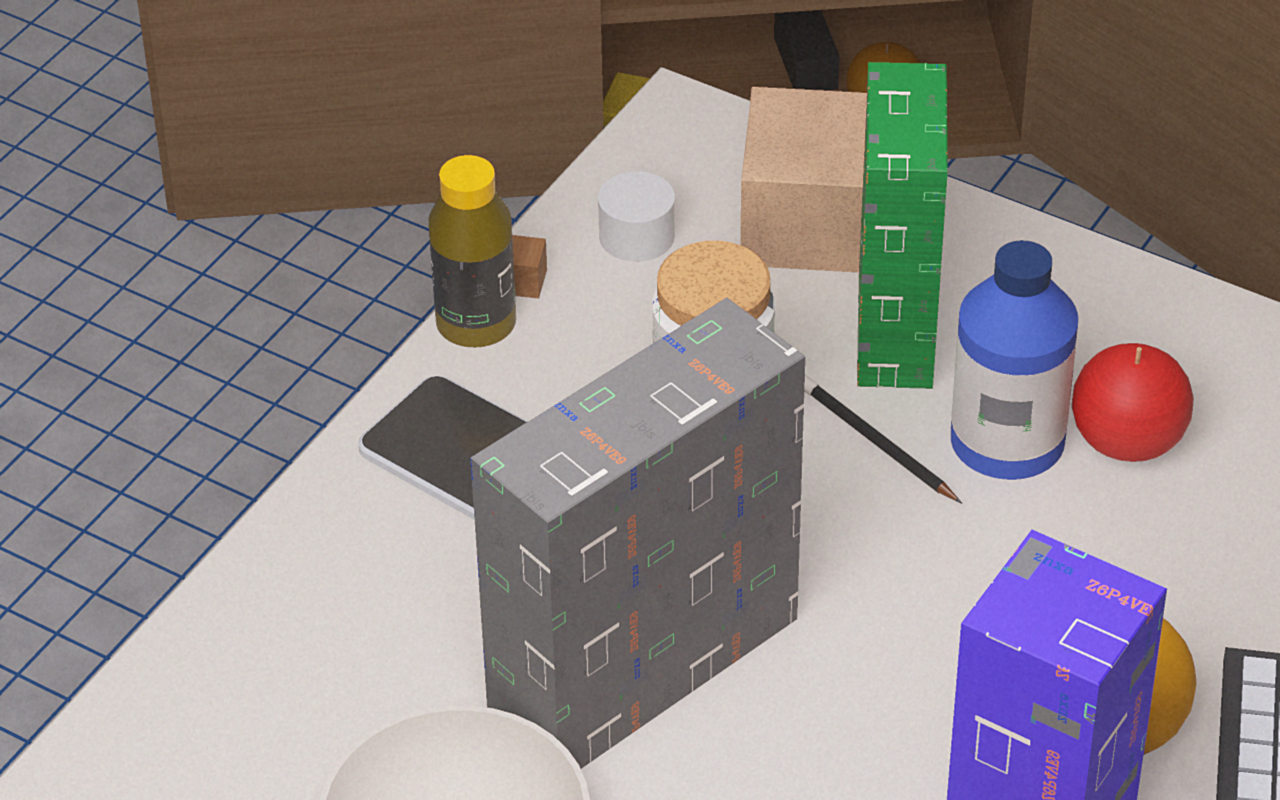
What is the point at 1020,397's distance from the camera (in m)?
1.855

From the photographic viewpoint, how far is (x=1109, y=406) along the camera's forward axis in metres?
1.870

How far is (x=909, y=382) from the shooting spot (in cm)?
194.6

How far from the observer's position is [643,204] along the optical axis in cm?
201.4

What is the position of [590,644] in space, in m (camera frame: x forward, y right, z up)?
(1.702, -0.024, -0.119)

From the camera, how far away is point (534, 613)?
1.677 metres

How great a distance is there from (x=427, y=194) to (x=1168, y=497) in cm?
164.8

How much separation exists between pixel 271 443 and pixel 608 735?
4.926 ft

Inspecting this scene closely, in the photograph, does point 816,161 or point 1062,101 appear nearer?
point 816,161

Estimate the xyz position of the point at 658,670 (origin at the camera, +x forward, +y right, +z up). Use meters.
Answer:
(1.760, 0.009, -0.136)

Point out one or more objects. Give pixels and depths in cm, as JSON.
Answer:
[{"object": "bottle", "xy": [1014, 367], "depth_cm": 183.9}]

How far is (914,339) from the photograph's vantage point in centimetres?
192.2

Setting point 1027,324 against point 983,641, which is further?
point 1027,324

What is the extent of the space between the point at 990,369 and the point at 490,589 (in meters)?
0.315

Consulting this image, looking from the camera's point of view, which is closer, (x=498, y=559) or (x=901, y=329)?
(x=498, y=559)

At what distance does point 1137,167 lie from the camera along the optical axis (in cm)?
336.8

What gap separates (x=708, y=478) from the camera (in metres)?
1.693

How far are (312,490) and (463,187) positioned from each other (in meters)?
0.185
